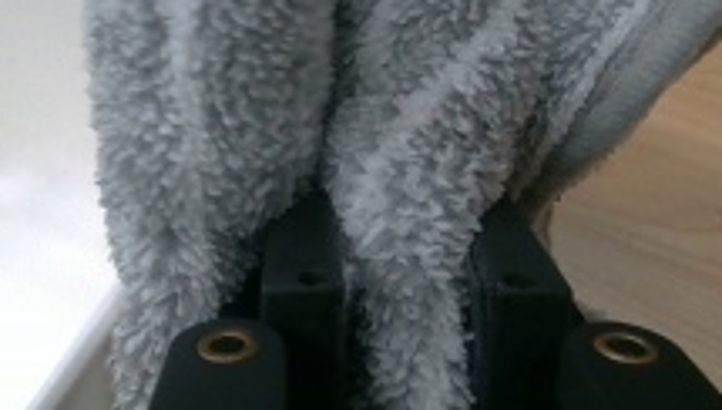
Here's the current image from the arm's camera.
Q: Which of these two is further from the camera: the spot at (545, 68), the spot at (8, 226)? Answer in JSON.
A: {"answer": "spot at (8, 226)"}
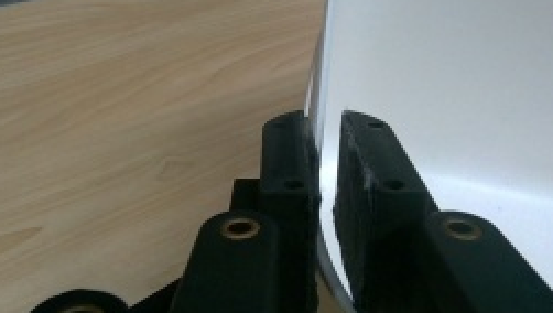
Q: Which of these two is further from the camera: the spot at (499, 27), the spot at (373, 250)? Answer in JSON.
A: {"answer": "spot at (499, 27)"}
